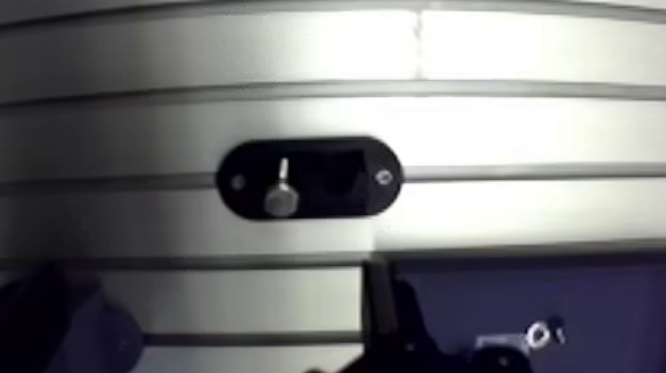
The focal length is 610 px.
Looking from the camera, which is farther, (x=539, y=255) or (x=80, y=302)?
(x=539, y=255)

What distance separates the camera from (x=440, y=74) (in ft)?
1.128

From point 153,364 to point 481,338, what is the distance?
0.687ft

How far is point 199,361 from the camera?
1.214 ft

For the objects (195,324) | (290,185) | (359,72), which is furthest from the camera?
(195,324)

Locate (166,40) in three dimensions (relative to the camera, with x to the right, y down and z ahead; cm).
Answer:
(-9.6, -8.5, 33.7)

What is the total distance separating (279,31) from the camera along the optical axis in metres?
0.338

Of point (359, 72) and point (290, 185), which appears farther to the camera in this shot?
point (359, 72)

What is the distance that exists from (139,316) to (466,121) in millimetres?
232

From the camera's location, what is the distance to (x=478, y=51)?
34.2 cm

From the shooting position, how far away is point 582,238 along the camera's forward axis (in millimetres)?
363

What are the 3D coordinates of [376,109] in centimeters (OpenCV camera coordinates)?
(2.5, -4.4, 34.7)

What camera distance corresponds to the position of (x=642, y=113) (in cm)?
35.1

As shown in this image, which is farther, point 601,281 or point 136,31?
point 601,281

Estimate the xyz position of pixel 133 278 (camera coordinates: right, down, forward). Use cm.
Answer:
(-12.3, 5.6, 36.0)

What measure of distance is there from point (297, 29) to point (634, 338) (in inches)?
11.72

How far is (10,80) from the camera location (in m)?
0.337

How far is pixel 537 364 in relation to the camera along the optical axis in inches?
14.60

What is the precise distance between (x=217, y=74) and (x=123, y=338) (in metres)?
0.172

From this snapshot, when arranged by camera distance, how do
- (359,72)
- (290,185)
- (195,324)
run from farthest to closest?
(195,324) > (359,72) > (290,185)

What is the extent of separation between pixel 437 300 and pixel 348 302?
5.4cm

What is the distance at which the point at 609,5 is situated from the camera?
0.342 m

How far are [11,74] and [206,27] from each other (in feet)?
0.419
